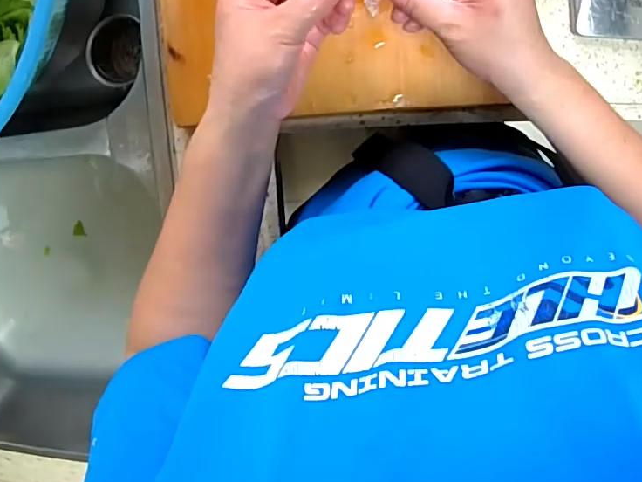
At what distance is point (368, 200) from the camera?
36.9 cm

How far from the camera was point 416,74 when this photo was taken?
38.4cm

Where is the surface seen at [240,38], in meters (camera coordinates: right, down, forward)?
(-0.044, -0.112, 0.282)

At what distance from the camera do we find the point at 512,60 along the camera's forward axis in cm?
27.3

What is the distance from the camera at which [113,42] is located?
52.4 centimetres

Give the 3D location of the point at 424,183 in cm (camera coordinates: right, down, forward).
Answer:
(6.8, -3.7, 34.8)

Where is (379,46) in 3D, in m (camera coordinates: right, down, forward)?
(0.045, -0.142, 0.376)

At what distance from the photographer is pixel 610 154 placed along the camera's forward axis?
28.7 centimetres

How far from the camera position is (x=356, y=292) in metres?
0.257

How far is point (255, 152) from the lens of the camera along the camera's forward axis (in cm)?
32.4

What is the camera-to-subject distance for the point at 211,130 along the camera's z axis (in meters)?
0.306

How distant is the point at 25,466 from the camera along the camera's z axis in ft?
1.867
